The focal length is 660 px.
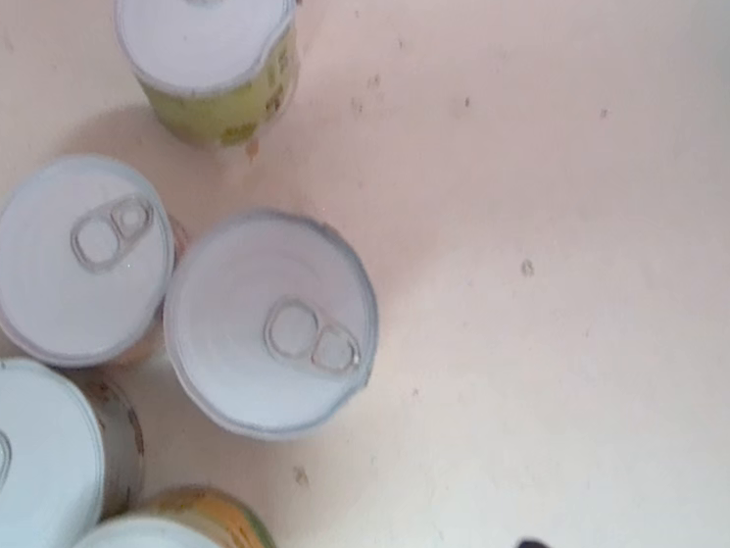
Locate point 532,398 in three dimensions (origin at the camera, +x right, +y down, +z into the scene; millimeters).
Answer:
(61, 45, 298)

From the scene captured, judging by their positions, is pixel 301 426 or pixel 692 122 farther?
pixel 692 122

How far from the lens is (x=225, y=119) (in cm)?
27.1

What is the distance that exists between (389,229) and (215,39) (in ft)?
0.361

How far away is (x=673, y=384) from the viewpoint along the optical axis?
0.304 metres

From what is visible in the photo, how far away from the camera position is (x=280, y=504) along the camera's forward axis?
283 millimetres

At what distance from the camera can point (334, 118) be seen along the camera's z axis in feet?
1.016

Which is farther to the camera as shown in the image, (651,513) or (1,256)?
(651,513)

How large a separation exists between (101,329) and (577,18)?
0.247 metres

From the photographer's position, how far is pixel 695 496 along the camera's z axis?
0.298 m

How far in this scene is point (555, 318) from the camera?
304 mm

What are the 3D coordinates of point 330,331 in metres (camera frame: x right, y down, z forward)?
(-0.014, 0.018, 0.235)

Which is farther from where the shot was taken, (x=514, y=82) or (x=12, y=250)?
(x=514, y=82)

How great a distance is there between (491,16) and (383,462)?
193mm

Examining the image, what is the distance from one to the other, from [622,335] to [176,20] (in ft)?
0.705

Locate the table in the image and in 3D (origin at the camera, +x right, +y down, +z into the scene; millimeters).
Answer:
(552, 332), at (70, 20, 303)

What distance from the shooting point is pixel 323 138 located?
12.11 inches

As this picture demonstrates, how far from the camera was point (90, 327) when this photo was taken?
227mm
